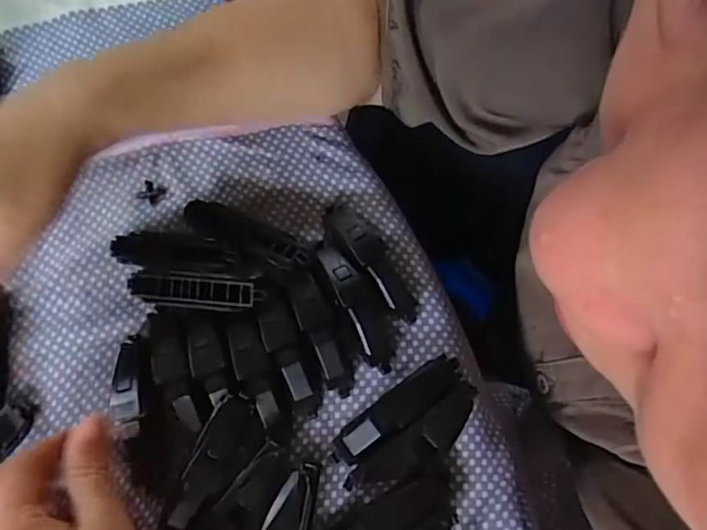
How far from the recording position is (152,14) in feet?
1.260

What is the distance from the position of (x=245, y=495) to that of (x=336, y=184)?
18.1 centimetres

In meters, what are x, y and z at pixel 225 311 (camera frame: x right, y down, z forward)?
(-0.068, 0.025, 0.293)

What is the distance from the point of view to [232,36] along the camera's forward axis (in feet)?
0.978

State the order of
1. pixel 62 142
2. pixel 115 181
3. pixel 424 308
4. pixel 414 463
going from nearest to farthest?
1. pixel 62 142
2. pixel 414 463
3. pixel 424 308
4. pixel 115 181

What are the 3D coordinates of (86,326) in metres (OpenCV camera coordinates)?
(-0.153, 0.035, 0.316)

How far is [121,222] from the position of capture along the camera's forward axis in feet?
1.095

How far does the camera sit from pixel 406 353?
30.6cm

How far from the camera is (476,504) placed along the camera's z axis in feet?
0.920

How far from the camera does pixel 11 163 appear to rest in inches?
9.32

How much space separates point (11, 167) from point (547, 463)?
333 mm

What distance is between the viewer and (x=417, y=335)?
30.7 cm

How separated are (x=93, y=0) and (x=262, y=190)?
19.7cm

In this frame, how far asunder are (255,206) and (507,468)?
8.04 inches

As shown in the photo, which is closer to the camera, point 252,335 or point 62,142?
point 62,142

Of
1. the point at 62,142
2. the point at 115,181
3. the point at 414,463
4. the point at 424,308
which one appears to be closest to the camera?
the point at 62,142

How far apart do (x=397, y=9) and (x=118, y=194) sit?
0.198m

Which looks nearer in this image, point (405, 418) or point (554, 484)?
point (405, 418)

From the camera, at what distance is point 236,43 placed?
0.974 ft

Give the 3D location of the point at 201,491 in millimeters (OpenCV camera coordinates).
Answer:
(-75, 111, 271)

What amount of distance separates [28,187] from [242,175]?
0.409 ft

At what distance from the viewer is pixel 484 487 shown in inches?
11.17
